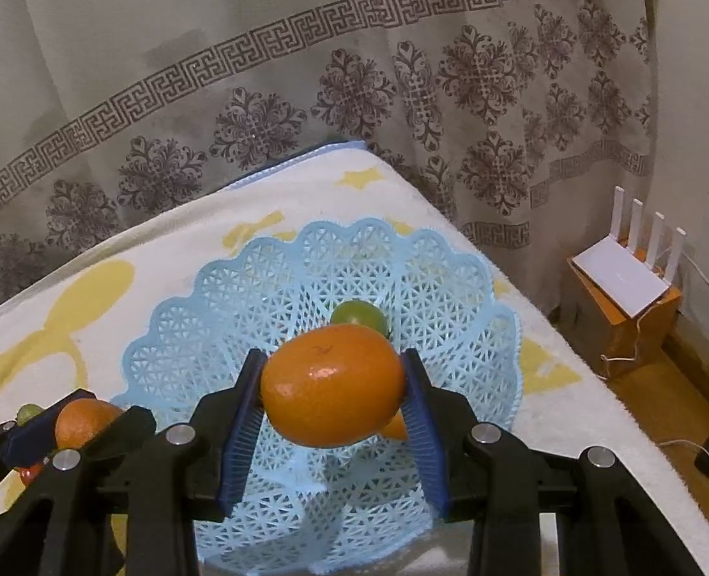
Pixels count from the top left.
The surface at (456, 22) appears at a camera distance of 0.42 m.
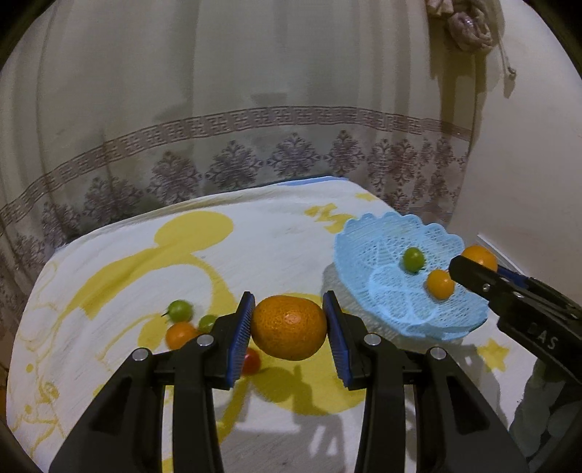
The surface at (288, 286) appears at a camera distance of 0.28 m.
